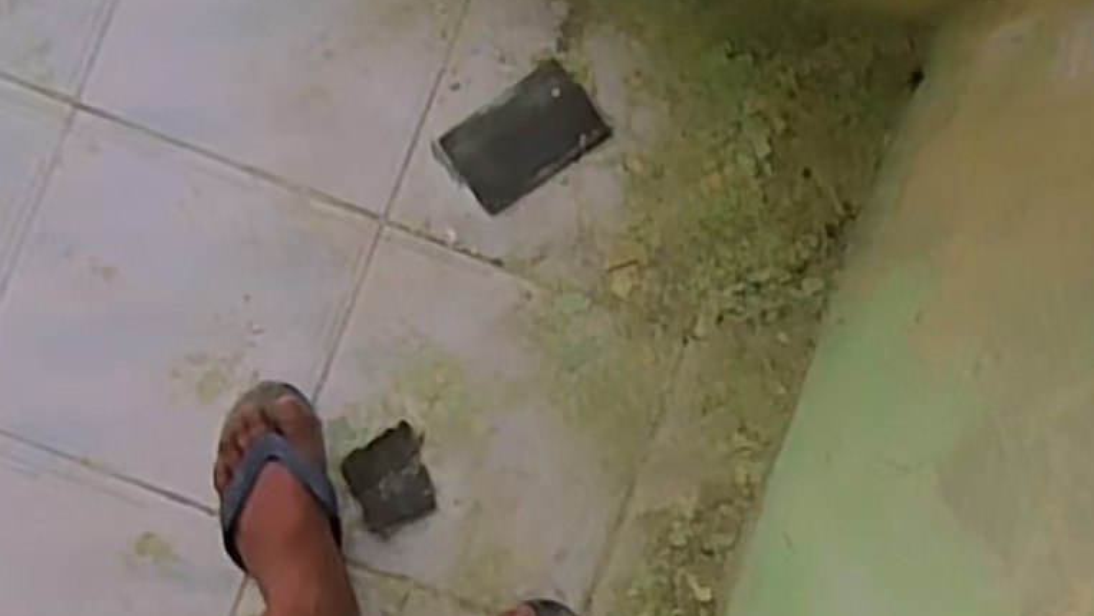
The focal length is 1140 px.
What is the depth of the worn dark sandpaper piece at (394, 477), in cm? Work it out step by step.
Endpoints: (375, 437), (416, 521)
Physical size ~ 8.6 cm
Apparent size = sqrt((416 - 375)**2 + (521 - 437)**2) = 93 px
Distance = focal length * physical size / apparent size = 1140 * 8.6 / 93 = 105.4 cm
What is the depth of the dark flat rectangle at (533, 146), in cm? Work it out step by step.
Endpoints: (458, 180), (584, 89)
Physical size ~ 14.6 cm
Apparent size = sqrt((584 - 458)**2 + (180 - 89)**2) = 155 px
Distance = focal length * physical size / apparent size = 1140 * 14.6 / 155 = 107.4 cm
